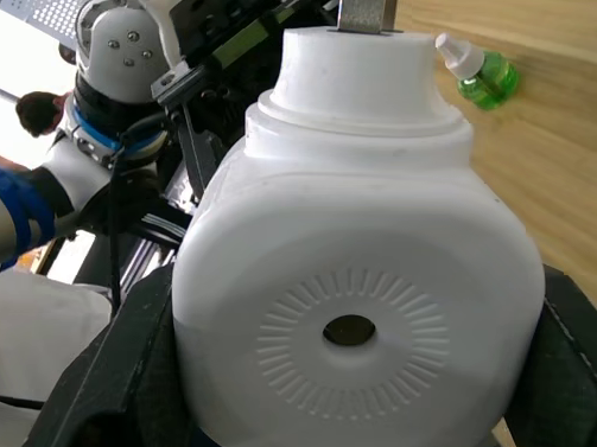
Q1. What depth would a depth sensor at the camera report for the surface at <394, 212>? No need to be exact.
A1. approx. 6 cm

Q2. Seen from the camera, which is farther off, the surface at <521, 345> or the surface at <526, 154>?
A2. the surface at <526, 154>

Q3. Less than 20 cm between the lens and the surface at <380, 276>?
A3. yes

Q4. Range to the surface at <351, 135>? No need to be exact.
A4. approx. 7 cm

Q5. Depth to the surface at <567, 377>, please. No need to be exact.
A5. approx. 7 cm

Q6. The surface at <380, 276> to the surface at <351, 135>, how far? No need to be exact.
A6. approx. 2 cm

